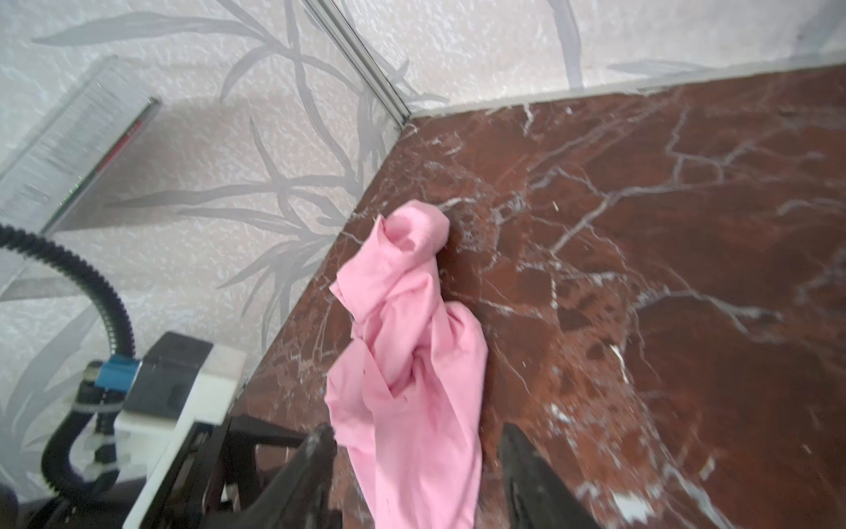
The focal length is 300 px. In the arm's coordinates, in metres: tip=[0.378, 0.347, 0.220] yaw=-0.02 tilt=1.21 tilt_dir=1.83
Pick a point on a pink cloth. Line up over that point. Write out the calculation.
Pink cloth: at (403, 382)
Spot straight below the gripper: (568, 477)
Offset right in the image ≈ -0.137 m
Offset up in the image ≈ 0.084 m
Image right, in the arm's axes = (cos(yaw), sin(yaw)) = (cos(-0.02), sin(-0.02)) = (1.000, -0.020)
Image up, in the arm's axes = (-sin(yaw), cos(yaw)) = (0.020, 1.000)
Move = offset right * image right + offset up * image up = -0.137 * (1.000, -0.020) + 0.084 * (0.020, 1.000) = (-0.135, 0.087) m
Goal = tip + move = (0.378, 0.347) + (-0.135, 0.087) = (0.243, 0.434) m
Distance to move = sqrt((-0.135)^2 + 0.087^2) = 0.161 m
Lined up before the move (within 0.02 m)? 0.161 >= 0.02, so no
